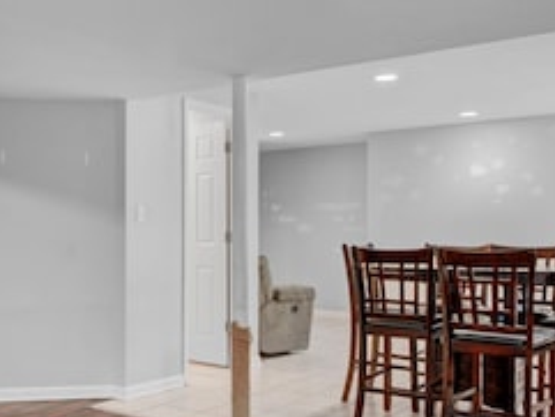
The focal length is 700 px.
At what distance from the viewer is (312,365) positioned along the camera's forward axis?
19.9ft

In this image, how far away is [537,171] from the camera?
8.23m

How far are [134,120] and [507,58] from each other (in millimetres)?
2734

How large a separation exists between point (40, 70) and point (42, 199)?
113 cm

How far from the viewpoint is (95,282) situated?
4.69 metres

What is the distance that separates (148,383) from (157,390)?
0.33ft

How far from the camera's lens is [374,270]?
4.37m

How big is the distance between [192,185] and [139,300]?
5.16 feet

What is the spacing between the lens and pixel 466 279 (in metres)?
4.16

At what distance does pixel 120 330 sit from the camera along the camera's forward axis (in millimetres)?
4689

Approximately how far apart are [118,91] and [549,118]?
17.8ft

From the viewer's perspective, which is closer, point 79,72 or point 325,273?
point 79,72

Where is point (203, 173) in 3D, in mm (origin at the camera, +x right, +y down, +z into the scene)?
(-672, -296, 6093)

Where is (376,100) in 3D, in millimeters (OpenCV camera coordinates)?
(864, -999, 6843)

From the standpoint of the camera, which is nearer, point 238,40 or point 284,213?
point 238,40

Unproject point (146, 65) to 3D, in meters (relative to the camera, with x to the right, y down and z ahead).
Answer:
(-0.74, -0.78, 3.82)

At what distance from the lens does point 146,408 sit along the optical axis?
4.41m

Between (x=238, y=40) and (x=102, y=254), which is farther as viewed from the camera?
(x=102, y=254)

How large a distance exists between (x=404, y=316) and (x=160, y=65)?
1977 millimetres

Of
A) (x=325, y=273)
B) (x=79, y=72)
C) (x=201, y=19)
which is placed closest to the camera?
(x=201, y=19)

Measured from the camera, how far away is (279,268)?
1058cm

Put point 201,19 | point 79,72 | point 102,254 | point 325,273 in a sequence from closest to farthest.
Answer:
point 201,19 → point 79,72 → point 102,254 → point 325,273

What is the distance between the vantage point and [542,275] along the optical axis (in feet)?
14.5
